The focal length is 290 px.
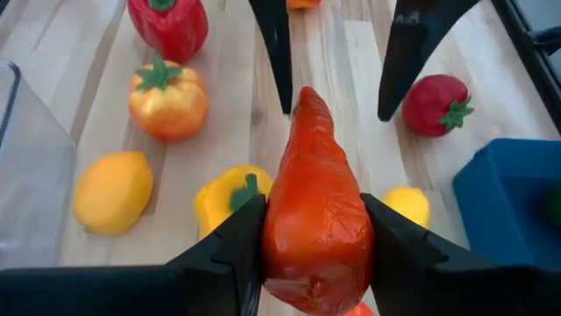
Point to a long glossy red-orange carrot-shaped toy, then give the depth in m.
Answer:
(316, 219), 0.085 m

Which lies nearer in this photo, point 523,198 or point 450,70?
point 523,198

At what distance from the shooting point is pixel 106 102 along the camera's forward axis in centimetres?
32.0

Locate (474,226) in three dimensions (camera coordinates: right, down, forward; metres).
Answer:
(0.188, 0.064, 0.280)

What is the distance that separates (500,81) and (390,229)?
44.8 centimetres

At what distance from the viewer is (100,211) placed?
0.225 metres

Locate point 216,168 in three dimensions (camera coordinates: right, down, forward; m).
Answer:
(-0.072, 0.008, 0.298)

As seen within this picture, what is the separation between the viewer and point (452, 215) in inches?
11.92

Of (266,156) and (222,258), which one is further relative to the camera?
(266,156)

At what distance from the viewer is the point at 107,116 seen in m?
0.312

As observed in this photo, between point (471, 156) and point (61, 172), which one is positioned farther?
point (471, 156)

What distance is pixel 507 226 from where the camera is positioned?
0.238 m

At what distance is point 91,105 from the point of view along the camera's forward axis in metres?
0.317

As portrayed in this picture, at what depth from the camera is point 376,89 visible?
369mm

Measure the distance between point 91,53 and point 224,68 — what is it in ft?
0.545

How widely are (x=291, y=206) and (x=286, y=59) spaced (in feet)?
0.274

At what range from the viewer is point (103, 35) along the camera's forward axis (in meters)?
0.364

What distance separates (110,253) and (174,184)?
0.268ft
